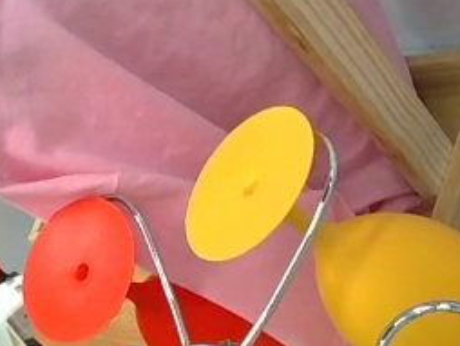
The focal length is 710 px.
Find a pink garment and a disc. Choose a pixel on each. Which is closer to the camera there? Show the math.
Pink garment: at (91, 55), depth ≈ 36.0 cm
Disc: at (249, 187), depth ≈ 30.9 cm
Compare the depths: 30.9 < 36.0
Closer to the camera: disc
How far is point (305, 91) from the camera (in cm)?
49.1
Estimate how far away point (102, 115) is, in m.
0.379
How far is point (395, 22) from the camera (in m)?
0.705
